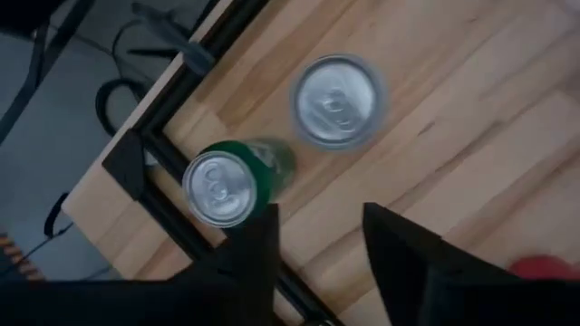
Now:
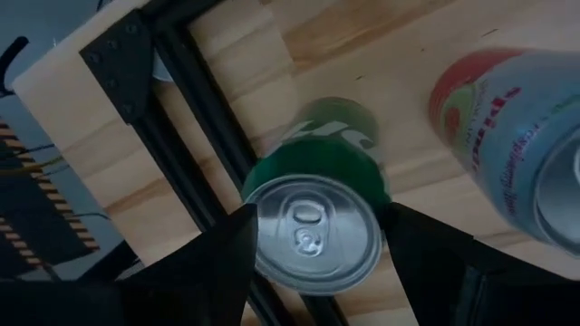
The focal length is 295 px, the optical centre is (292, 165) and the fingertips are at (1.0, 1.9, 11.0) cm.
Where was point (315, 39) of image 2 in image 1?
[235, 110]
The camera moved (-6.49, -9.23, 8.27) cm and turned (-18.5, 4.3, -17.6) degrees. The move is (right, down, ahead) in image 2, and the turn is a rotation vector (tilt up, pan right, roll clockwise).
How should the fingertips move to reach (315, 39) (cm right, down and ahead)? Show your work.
In image 1: (235, 110)
Lens distortion: small
Corrected for the turn = (235, 110) rotated by (18.5, -4.3, 17.6) degrees = (241, -21)
Shift in x = 241 - 315 = -74 px
Pixels from centre = 241 - 292 = -51 px
Depth = (focal length × move right - pixels from centre × move ahead) / shift = (295 × (-6.49) - (-51) × 8.27) / (-74) = (-1914.55 - (-421.77)) / (-74) = -1492.78 / (-74) = 20.2 cm
Right of the camera = (x - centre x) × depth / focal length = (315 - 292) × 20.2 / 295 = 1.6 cm
Down from the camera = (y - centre y) × depth / focal length = (39 - 165) × 20.2 / 295 = -8.6 cm
From the fingertips = (right, down, depth) - fingertips = (1.6, -8.6, 20.2) - (1.0, 1.9, 11.0) = (0.6, -10.5, 9.2) cm
Would the fingertips close on that exact spot? no
